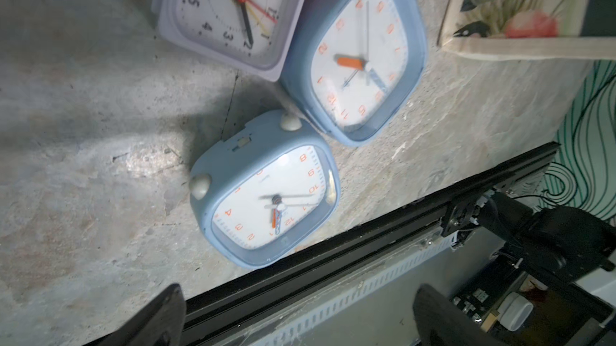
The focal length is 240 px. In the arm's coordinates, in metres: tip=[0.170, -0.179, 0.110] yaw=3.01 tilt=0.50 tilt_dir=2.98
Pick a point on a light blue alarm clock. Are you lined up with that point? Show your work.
Light blue alarm clock: at (357, 57)
Going straight down, the gripper lands at: (244, 193)
Offset right in the image ≈ 0.087 m
Offset up in the image ≈ 0.069 m
Image right, in the arm's axes = (cos(yaw), sin(yaw)) = (cos(3.01), sin(3.01)) = (-0.991, 0.131)
Image up, in the arm's axes = (-sin(yaw), cos(yaw)) = (-0.131, -0.991)
Move = offset right * image right + offset up * image up = 0.087 * (-0.991, 0.131) + 0.069 * (-0.131, -0.991) = (-0.095, -0.057) m
Goal = tip + move = (0.170, -0.179) + (-0.095, -0.057) = (0.075, -0.236) m
Distance to move = sqrt((-0.095)^2 + (-0.057)^2) = 0.111 m
Lined up (within 0.02 m)? 0.111 >= 0.02, so no
